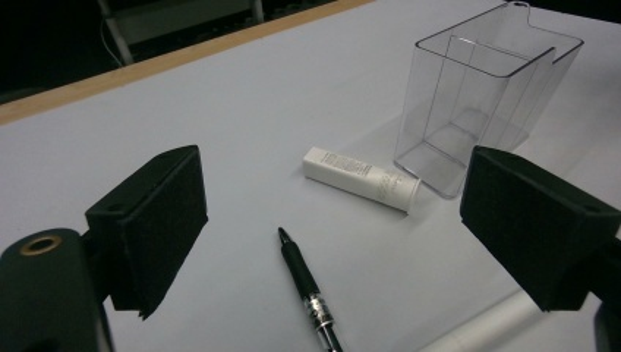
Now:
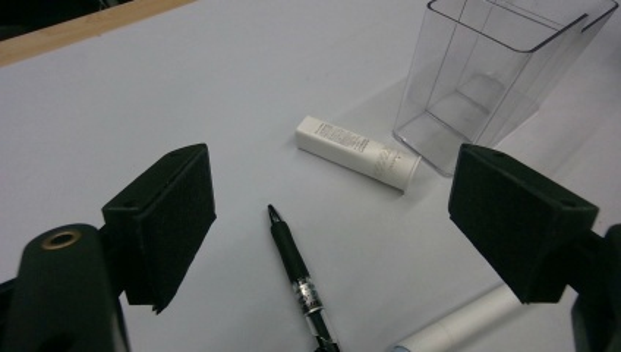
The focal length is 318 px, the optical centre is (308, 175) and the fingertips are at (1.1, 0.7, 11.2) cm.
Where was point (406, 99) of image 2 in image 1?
[403, 131]
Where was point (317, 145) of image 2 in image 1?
[323, 173]
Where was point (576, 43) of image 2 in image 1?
[550, 74]
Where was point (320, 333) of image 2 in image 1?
[332, 347]
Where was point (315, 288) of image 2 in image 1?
[326, 303]
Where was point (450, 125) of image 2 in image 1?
[447, 153]
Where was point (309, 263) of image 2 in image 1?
[319, 281]
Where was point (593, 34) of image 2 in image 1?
[565, 67]
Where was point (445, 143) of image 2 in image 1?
[444, 168]
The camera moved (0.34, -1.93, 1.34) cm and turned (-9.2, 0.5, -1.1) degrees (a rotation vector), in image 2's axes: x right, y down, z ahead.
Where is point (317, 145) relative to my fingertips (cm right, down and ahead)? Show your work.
In image 1: (323, 173)
Lens distortion: small
Without the rotation = (323, 173) rotated by (9.2, -0.5, 1.1) degrees = (321, 122)
Shift in y = 122 − 145 = -23 px
Pixels from centre = 122 − 175 = -53 px
Depth = (focal length × move down − pixels from centre × move ahead) / shift = (318 × (-1.93) − (-53) × 1.34) / (-23) = (-613.74 − (-71.02)) / (-23) = -542.72 / (-23) = 23.6 cm
Right of the camera = (x − centre x) × depth / focal length = (317 − 308) × 23.6 / 318 = 0.7 cm
Down from the camera = (y − centre y) × depth / focal length = (145 − 175) × 23.6 / 318 = -2.2 cm
From the fingertips = (right, down, depth) − fingertips = (0.7, -2.2, 23.6) − (1.1, 0.7, 11.2) = (-0.4, -2.9, 12.4) cm
Between the fingers? no
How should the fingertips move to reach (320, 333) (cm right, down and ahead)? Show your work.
In image 1: (332, 347)
Lens distortion: small
Without the rotation = (332, 347) rotated by (9.2, -0.5, 1.1) degrees = (325, 286)
Shift in y = 286 − 333 = -47 px
Pixels from centre = 286 − 175 = 111 px
Depth = (focal length × move down − pixels from centre × move ahead) / shift = (318 × (-1.93) − 111 × 1.34) / (-47) = (-613.74 − 148.74) / (-47) = -762.48 / (-47) = 16.2 cm
Right of the camera = (x − centre x) × depth / focal length = (320 − 308) × 16.2 / 318 = 0.6 cm
Down from the camera = (y − centre y) × depth / focal length = (333 − 175) × 16.2 / 318 = 8.0 cm
From the fingertips = (right, down, depth) − fingertips = (0.6, 8.0, 16.2) − (1.1, 0.7, 11.2) = (-0.5, 7.3, 5.0) cm
Between the fingers? no
